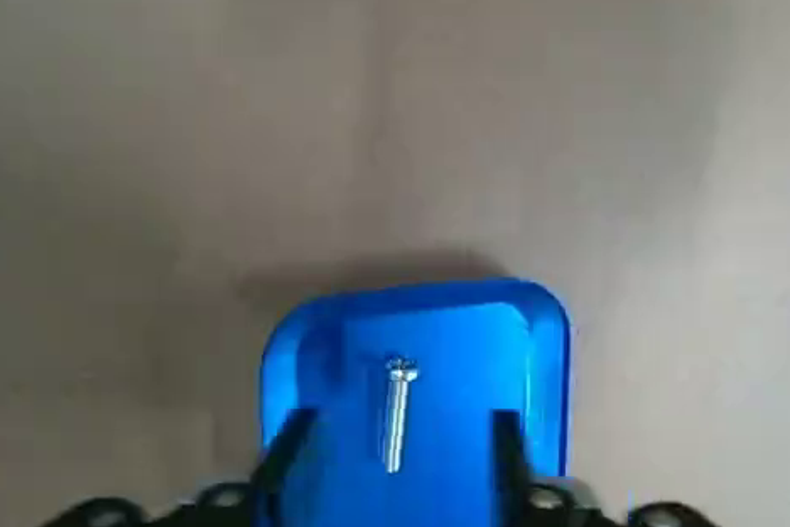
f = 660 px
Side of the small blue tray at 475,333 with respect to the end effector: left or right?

right

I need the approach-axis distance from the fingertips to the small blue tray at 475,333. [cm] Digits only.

3.4

